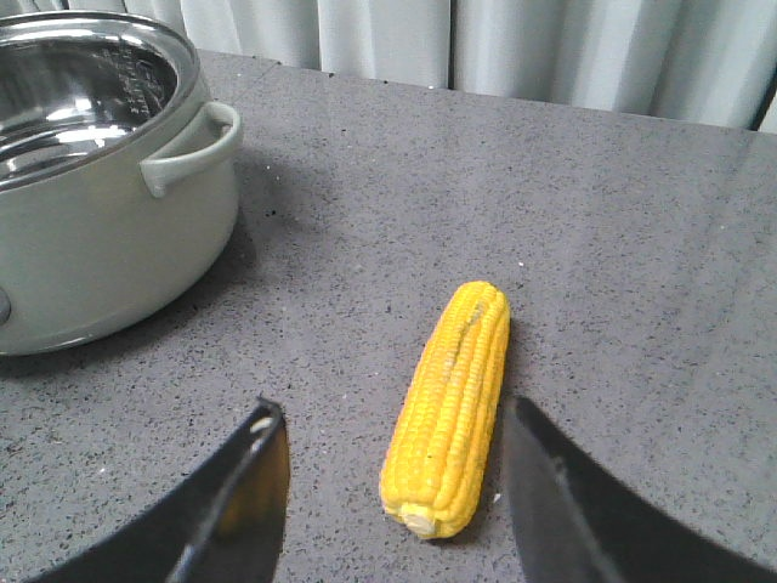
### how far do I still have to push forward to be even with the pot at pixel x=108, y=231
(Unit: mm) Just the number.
225

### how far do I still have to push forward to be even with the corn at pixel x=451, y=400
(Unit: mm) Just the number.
158

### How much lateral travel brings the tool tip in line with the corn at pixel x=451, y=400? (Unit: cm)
right 3.1

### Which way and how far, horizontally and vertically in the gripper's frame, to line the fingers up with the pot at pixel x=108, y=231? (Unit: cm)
left 15.6; down 2.1

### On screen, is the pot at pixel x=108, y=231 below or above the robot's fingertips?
above

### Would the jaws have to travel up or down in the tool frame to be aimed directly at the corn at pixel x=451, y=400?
down

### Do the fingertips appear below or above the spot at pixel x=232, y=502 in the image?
above

